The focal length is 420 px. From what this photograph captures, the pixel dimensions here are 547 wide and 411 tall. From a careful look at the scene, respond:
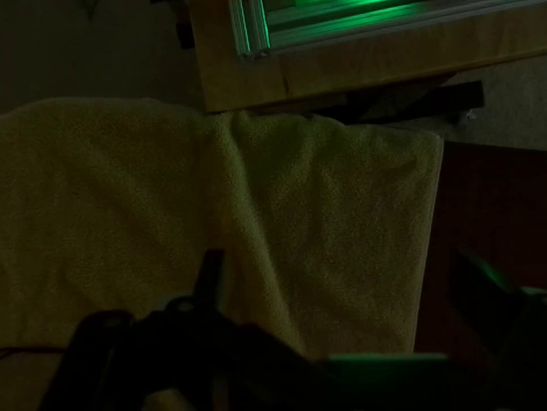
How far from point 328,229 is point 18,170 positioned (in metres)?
0.39

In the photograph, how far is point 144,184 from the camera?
1.681 feet

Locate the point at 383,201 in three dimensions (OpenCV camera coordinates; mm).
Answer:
(131, -5, 507)

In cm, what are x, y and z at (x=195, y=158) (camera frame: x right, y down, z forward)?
(-9.6, -5.8, 51.0)

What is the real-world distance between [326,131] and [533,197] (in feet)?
0.94

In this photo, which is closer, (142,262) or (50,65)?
(142,262)

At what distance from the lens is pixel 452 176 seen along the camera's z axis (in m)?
0.56

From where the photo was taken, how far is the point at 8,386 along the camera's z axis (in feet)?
1.63

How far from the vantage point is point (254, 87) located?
1.725 ft

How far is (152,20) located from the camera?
1.20 meters

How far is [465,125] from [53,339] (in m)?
1.11

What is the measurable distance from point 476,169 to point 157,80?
94.4 cm

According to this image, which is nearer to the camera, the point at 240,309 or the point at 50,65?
the point at 240,309

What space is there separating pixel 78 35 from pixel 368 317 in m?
1.18

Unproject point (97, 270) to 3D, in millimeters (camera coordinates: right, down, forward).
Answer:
(-216, 80, 504)

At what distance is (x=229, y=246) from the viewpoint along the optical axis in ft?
1.64

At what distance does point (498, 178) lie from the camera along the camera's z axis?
55.5cm

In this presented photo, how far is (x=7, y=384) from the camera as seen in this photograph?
0.50 metres

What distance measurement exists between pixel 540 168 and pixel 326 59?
1.017 ft

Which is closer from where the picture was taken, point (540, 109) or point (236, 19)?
point (236, 19)

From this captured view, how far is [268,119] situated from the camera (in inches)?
20.25
